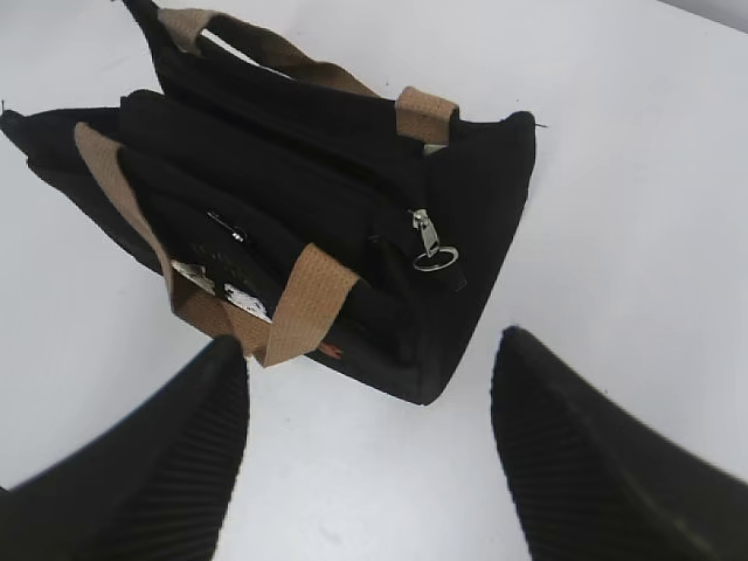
**Give the straight-line distance between the zipper near 428,239 and the tool tip. (Unit: centimeters) A rough figure will do.**
14 cm

